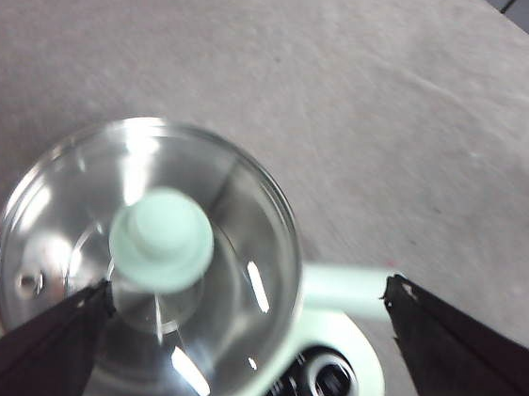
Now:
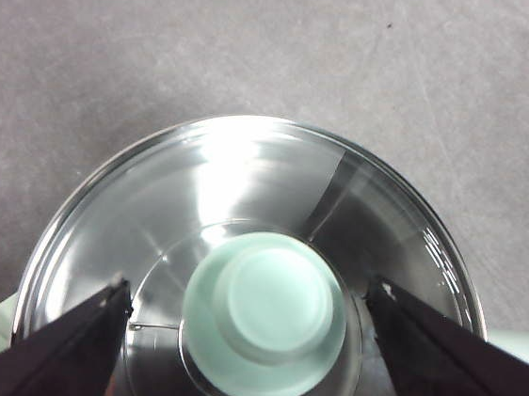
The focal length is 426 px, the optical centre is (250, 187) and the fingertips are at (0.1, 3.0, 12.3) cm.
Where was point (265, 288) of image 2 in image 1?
[159, 214]
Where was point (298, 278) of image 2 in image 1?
[178, 210]
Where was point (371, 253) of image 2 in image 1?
[244, 219]
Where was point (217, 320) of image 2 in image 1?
[131, 236]
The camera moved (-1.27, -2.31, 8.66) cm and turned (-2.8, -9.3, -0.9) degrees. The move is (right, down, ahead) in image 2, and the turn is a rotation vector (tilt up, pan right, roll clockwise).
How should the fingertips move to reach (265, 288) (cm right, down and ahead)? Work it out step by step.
In image 1: (159, 214)
Lens distortion: small
Without the rotation = (159, 214) rotated by (2.8, 9.3, 0.9) degrees = (229, 192)
Shift in y = 192 − 288 = -96 px
Pixels from centre = 192 − 187 = 5 px
Depth = (focal length × move down − pixels from centre × move ahead) / shift = (426 × (-2.31) − 5 × 8.66) / (-96) = (-984.06 − 43.3) / (-96) = -1027.36 / (-96) = 10.7 cm
Right of the camera = (x − centre x) × depth / focal length = (265 − 250) × 10.7 / 426 = 0.4 cm
Down from the camera = (y − centre y) × depth / focal length = (288 − 187) × 10.7 / 426 = 2.5 cm
From the fingertips = (right, down, depth) − fingertips = (0.4, 2.5, 10.7) − (0.1, 3.0, 12.3) = (0.3, -0.5, -1.6) cm
Would the fingertips close on that exact spot? yes
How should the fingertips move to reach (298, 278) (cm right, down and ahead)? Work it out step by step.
In image 1: (178, 210)
Lens distortion: small
Without the rotation = (178, 210) rotated by (2.8, 9.3, 0.9) degrees = (248, 188)
Shift in y = 188 − 278 = -90 px
Pixels from centre = 188 − 187 = 1 px
Depth = (focal length × move down − pixels from centre × move ahead) / shift = (426 × (-2.31) − 1 × 8.66) / (-90) = (-984.06 − 8.66) / (-90) = -992.72 / (-90) = 11.0 cm
Right of the camera = (x − centre x) × depth / focal length = (298 − 250) × 11.0 / 426 = 1.2 cm
Down from the camera = (y − centre y) × depth / focal length = (278 − 187) × 11.0 / 426 = 2.3 cm
From the fingertips = (right, down, depth) − fingertips = (1.2, 2.3, 11.0) − (0.1, 3.0, 12.3) = (1.1, -0.7, -1.3) cm
Would the fingertips close on that exact spot? maybe
